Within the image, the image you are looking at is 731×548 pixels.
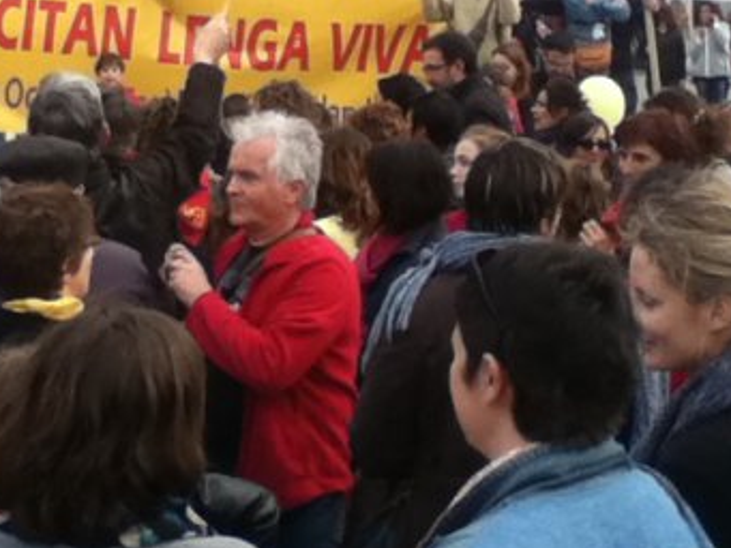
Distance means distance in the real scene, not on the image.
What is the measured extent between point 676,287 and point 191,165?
3062mm

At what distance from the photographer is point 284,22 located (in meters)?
9.37

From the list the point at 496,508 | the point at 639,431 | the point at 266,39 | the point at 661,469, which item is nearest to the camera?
the point at 496,508

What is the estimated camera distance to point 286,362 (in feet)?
15.8

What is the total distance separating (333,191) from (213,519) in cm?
254

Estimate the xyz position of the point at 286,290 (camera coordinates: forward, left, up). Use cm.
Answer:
(487, 18, -4)

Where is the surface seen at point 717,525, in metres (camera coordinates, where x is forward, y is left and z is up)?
(3.22, -0.53, -0.38)

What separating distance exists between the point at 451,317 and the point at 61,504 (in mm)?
1868

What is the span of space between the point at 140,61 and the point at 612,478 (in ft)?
22.4

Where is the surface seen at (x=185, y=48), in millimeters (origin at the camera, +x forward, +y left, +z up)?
(9332, 803, 1008)

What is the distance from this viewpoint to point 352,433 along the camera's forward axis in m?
4.67

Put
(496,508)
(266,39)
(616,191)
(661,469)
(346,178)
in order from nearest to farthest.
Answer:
(496,508) < (661,469) < (346,178) < (616,191) < (266,39)

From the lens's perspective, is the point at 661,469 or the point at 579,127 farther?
the point at 579,127

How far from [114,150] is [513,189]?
2385 millimetres

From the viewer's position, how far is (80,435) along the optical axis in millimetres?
2797

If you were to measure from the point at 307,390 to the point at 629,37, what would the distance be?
10714 mm

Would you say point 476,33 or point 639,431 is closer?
point 639,431

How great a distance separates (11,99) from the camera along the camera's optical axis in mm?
8978

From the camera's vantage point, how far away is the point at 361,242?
602 cm

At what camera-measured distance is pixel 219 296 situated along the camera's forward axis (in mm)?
4896

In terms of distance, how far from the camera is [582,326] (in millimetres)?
2617

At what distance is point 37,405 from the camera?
2823 mm

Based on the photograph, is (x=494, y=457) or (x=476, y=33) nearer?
(x=494, y=457)
